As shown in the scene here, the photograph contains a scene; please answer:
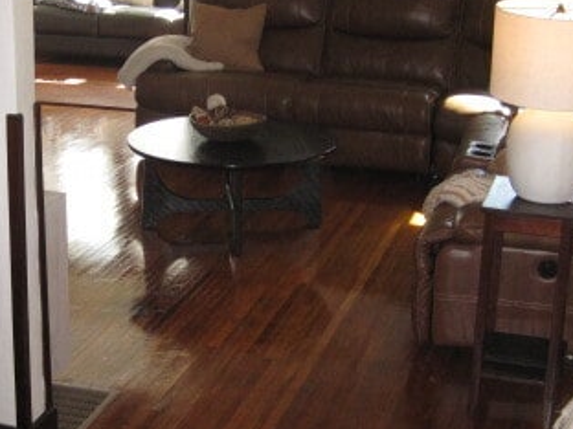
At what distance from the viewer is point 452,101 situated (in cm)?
672

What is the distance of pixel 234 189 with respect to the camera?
557cm

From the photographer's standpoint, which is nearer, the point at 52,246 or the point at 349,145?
the point at 52,246

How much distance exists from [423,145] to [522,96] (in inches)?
114

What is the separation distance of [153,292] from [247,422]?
123cm

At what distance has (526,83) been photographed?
12.5ft

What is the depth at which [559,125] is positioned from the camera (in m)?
3.95

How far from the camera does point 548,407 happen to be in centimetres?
413

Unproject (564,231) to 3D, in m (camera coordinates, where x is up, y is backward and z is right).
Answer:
(-0.06, -3.95, 0.88)

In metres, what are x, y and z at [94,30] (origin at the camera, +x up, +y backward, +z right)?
(1.47, -9.68, -1.53)

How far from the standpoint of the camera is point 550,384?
4143mm

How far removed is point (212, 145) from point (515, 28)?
215cm

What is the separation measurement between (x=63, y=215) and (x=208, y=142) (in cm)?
184

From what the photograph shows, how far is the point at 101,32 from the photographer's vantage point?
9.66 metres

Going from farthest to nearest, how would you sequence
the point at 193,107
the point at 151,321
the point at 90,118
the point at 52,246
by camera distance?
the point at 90,118 → the point at 193,107 → the point at 151,321 → the point at 52,246

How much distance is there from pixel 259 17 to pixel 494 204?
11.7 feet

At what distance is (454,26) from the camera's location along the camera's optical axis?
715cm

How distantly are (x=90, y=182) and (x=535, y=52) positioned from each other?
11.2 ft

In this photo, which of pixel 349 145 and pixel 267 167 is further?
pixel 349 145

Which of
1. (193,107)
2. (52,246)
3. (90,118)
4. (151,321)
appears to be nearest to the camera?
(52,246)

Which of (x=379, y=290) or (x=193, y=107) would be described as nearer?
(x=379, y=290)

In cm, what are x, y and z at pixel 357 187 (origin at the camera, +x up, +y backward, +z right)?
(15, -673, 38)

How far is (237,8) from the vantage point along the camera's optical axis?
744 centimetres
